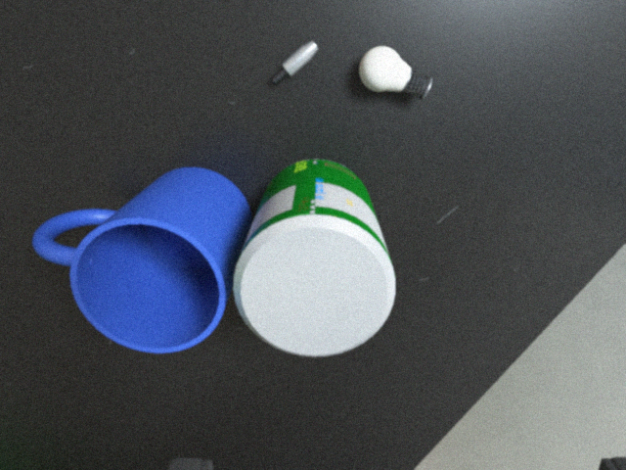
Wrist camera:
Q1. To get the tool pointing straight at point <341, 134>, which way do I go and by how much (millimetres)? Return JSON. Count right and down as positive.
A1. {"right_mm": -10, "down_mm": -62}

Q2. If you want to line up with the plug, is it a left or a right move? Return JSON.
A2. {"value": "left"}

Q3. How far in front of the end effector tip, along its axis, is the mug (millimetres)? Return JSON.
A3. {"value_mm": 177}

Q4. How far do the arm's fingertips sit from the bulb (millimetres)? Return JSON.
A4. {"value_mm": 197}

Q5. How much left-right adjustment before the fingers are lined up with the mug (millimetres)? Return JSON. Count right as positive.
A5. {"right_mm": -133}

